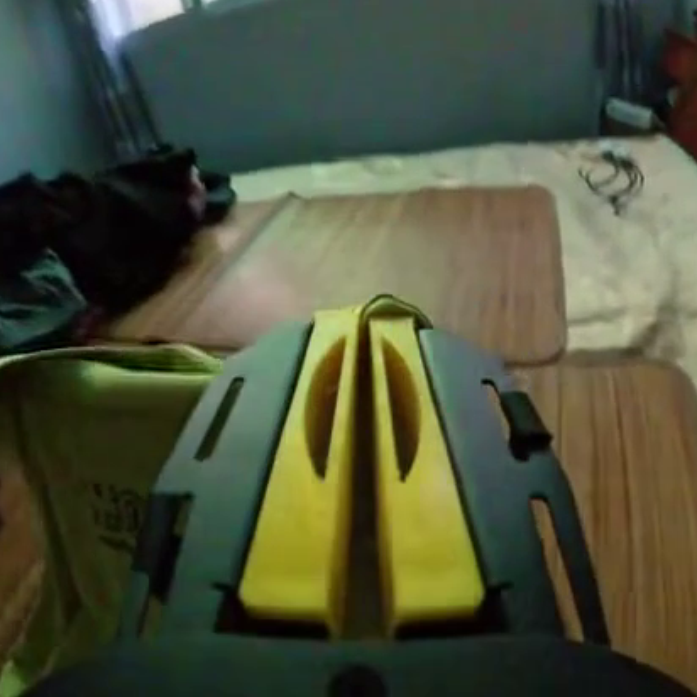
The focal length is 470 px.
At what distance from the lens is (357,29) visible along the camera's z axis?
1.842 meters

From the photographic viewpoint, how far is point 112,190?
106.6cm

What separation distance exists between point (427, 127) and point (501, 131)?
0.341 meters

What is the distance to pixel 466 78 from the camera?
1.843 m

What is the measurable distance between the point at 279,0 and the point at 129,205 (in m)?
1.498

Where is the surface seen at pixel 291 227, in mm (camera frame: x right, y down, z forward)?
(-143, -302, 1156)

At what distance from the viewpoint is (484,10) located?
1656 mm

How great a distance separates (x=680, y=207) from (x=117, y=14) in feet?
9.155

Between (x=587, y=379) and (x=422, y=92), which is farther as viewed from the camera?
(x=422, y=92)

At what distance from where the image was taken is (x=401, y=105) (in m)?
1.990

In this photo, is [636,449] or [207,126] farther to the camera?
[207,126]

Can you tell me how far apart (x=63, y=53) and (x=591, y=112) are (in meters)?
2.671

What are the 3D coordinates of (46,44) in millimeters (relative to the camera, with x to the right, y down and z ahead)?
(-1594, -1562, 1875)

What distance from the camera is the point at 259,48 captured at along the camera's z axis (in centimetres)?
199.3

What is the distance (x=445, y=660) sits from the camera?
48mm

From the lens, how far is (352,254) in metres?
0.978

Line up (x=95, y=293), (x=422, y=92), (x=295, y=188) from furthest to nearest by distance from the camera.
(x=422, y=92)
(x=295, y=188)
(x=95, y=293)

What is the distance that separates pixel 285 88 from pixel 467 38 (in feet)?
2.931

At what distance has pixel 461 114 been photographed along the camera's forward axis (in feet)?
6.359

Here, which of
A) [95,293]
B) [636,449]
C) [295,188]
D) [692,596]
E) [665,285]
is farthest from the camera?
[295,188]

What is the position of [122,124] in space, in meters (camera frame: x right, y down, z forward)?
(-1.258, -1.225, 2.279)

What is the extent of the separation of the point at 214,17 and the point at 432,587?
260.3 centimetres

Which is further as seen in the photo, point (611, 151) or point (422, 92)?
point (422, 92)
